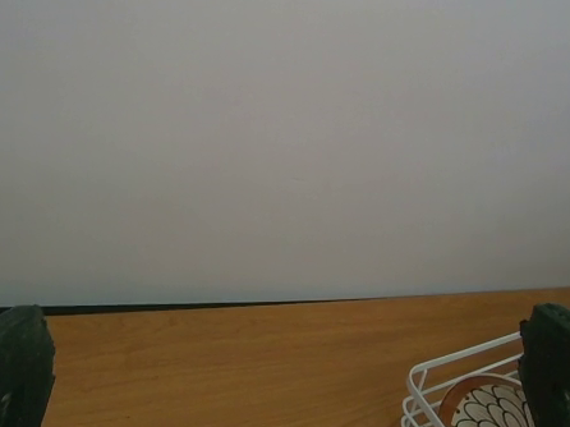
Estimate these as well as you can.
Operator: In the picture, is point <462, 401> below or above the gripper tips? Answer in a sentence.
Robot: In the picture, point <462, 401> is below the gripper tips.
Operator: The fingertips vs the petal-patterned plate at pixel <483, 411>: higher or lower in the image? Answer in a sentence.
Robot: In the image, the fingertips appear higher than the petal-patterned plate at pixel <483, 411>.
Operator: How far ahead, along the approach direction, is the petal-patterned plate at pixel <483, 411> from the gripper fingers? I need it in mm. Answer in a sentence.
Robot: To be level with the petal-patterned plate at pixel <483, 411>, the gripper must still advance 242mm.
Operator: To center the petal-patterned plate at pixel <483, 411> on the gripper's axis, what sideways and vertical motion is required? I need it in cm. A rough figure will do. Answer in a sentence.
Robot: The sideways and vertical offset from the gripper's axis to the petal-patterned plate at pixel <483, 411> is 18cm to the right and 33cm down.
